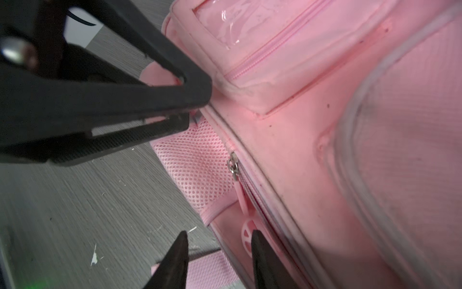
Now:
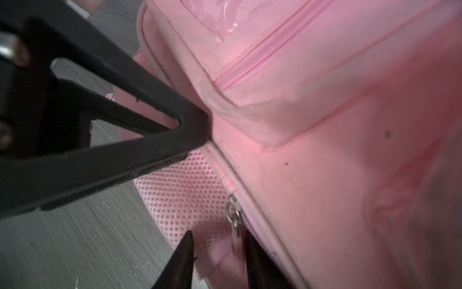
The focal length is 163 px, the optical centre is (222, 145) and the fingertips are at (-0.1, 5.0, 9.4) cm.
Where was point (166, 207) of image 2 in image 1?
[182, 168]
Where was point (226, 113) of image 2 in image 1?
[234, 92]
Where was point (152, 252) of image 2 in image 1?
[164, 219]
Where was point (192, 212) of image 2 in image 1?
[202, 173]
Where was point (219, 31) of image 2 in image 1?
[227, 42]
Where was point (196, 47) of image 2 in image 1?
[212, 53]
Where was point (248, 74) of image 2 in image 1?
[247, 71]
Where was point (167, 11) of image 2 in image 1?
[188, 27]
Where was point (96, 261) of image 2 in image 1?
[113, 229]
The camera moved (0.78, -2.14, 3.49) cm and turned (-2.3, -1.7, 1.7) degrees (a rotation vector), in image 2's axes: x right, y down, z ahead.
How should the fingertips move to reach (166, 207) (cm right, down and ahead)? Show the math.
In image 1: (182, 168)
Lens distortion: small
With the camera's turn undone = (182, 168) rotated by (2.3, 1.7, -1.7) degrees = (188, 162)
Parallax in y = 162 - 207 = -45 px
Pixels from centre = 162 - 145 = 17 px
Depth = (focal length · move down - pixels from centre · move ahead) / parallax = (163 · (-2.14) - 17 · 3.49) / (-45) = (-348.82 - 59.33) / (-45) = -408.15 / (-45) = 9.1 cm
Right of the camera ≈ -3.1 cm
Down from the camera ≈ 3.3 cm
From the fingertips = (right, down, depth) - fingertips = (-3.1, 3.3, 9.1) - (-0.1, 5.0, 9.4) = (-3.0, -1.7, -0.3) cm
Would closing now pinch that exact spot? maybe
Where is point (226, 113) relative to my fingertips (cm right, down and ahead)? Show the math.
In image 1: (234, 92)
Lens distortion: small, but non-square pixels can throw off triangulation
Depth ≈ 7.8 cm
Right of the camera = (x - centre x) · depth / focal length = (226 - 222) · 7.8 / 163 = 0.2 cm
Down from the camera = (y - centre y) · depth / focal length = (113 - 145) · 7.8 / 163 = -1.5 cm
From the fingertips = (right, down, depth) - fingertips = (0.2, -1.5, 7.8) - (-0.1, 5.0, 9.4) = (0.3, -6.5, -1.6) cm
Would closing now pinch that exact spot? no
